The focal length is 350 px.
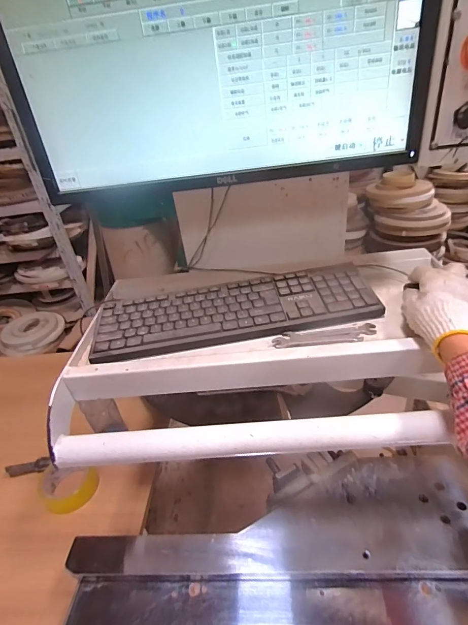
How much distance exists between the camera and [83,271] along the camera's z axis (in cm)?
216.6

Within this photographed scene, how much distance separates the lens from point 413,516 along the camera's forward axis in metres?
0.491

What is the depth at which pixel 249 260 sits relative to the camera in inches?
25.99

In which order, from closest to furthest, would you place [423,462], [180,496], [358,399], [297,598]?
[297,598], [423,462], [358,399], [180,496]

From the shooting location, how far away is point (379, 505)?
1.664 ft

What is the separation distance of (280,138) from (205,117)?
100 millimetres

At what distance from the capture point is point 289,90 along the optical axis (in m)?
0.426

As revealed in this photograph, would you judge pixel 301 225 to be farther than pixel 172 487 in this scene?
No

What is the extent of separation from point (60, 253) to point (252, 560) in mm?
1939

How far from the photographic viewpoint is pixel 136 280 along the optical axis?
2.143ft

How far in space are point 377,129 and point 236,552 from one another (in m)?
0.594

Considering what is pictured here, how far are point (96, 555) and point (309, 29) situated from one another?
744 millimetres

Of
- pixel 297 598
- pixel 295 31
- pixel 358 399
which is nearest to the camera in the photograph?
pixel 295 31

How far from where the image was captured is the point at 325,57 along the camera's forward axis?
1.341 ft

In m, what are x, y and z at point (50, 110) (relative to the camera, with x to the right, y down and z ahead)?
(-0.230, -0.253, 0.434)

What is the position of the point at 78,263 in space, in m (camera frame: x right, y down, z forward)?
(-0.926, -0.289, 2.064)

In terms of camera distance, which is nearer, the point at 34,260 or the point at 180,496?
the point at 180,496

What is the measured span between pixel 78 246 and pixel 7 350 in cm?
68.7

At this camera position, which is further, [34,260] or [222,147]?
[34,260]

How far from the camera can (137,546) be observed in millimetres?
679

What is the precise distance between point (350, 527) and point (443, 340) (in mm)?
301

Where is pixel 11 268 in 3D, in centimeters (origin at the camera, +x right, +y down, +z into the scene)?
(-131.2, -25.9, 204.3)

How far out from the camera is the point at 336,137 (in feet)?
1.481
